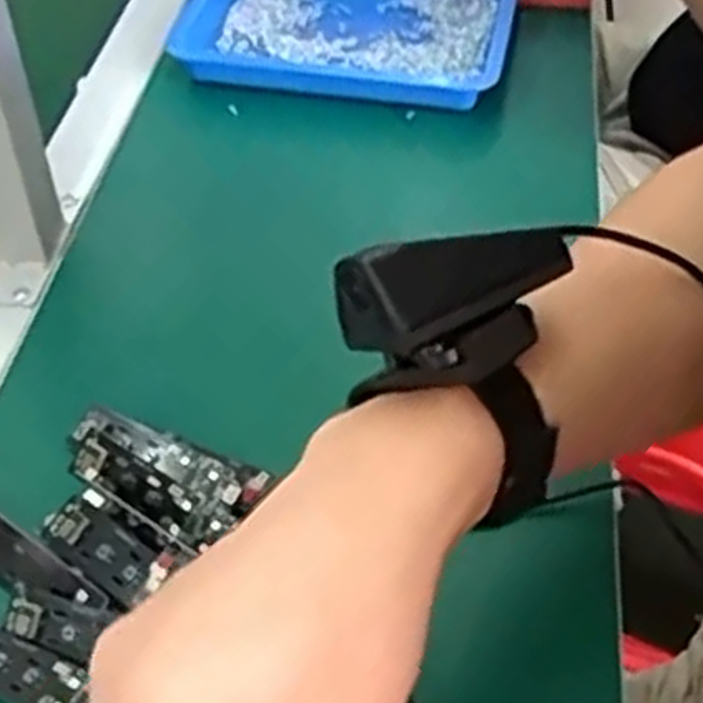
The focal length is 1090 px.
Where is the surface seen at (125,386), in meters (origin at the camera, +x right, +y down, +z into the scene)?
(-0.122, 0.021, 0.605)

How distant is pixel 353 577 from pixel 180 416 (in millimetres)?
356

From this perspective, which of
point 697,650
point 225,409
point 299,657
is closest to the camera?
point 299,657

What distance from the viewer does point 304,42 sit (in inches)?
31.64

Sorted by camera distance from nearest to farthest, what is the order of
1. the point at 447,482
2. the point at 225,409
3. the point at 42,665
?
the point at 447,482, the point at 42,665, the point at 225,409

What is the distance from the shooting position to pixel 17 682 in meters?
0.413

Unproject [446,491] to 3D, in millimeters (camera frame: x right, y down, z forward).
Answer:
(27, 39, 301)

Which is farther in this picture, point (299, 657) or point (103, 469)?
point (103, 469)

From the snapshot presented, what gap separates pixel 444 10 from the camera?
828mm

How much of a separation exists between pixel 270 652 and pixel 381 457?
6.3 centimetres

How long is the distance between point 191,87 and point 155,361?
0.228 metres

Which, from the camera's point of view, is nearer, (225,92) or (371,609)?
(371,609)

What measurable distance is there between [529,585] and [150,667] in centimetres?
21.3

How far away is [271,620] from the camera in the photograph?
0.897ft

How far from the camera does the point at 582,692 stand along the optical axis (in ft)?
1.333

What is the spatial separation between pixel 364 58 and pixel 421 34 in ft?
0.179

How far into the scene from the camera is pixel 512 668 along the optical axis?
412 millimetres

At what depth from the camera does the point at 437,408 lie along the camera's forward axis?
318 millimetres

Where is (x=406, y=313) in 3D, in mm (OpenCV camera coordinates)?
(15, -10, 303)

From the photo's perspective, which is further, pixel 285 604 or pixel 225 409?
pixel 225 409

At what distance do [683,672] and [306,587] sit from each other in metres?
0.368

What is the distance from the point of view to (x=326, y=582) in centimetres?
27.7

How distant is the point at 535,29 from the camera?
808 millimetres
